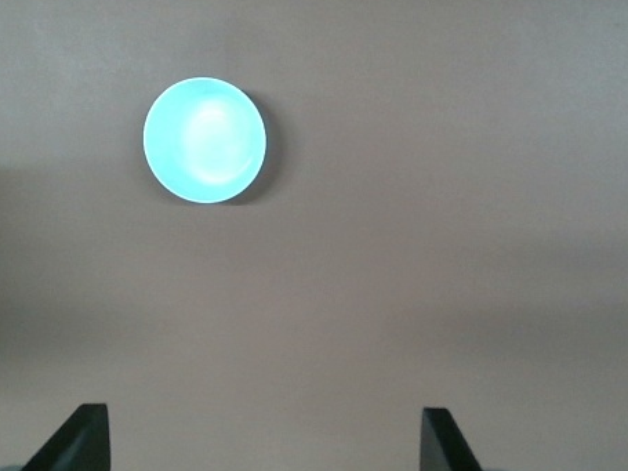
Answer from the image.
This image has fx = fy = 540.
**Question:** how far away is the blue bowl at (203, 140) from the camera in this shot
I need it in mm. Number only.
**Answer:** 544

**Question:** how far away is the spot at pixel (344, 24) from the camera in this shot
I need it in mm. Number only.
**Answer:** 524

**Question:** how far away is the spot at pixel (43, 69) from the camera in this shot
I need it in mm. Number only.
**Answer:** 545

**Question:** how far away is the spot at pixel (118, 177) from the camera in this shot
I need it in mm. Number only.
**Answer:** 564

**Question:** how far away is the spot at pixel (80, 203) from the camera in this shot
I need it in mm. Number only.
**Answer:** 571

